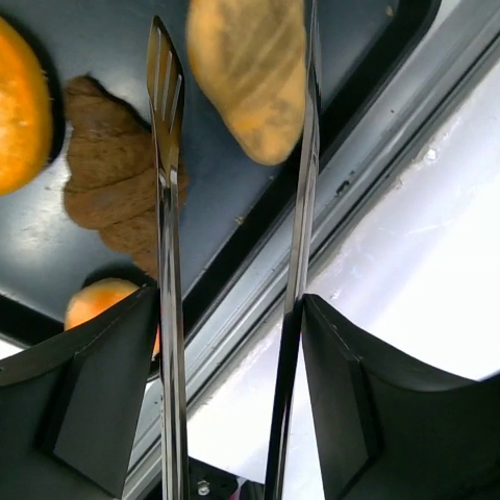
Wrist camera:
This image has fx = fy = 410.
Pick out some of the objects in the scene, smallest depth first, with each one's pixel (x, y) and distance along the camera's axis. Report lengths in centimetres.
1. brown croissant: [110, 189], 21.4 cm
2. bagel: [95, 299], 25.9 cm

